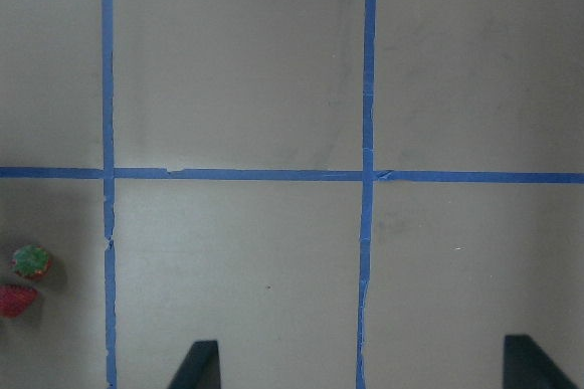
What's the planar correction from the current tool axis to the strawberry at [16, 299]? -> It's 29.4 cm to the left and 7.7 cm down.
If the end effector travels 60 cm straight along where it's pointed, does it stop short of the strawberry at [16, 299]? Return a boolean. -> False
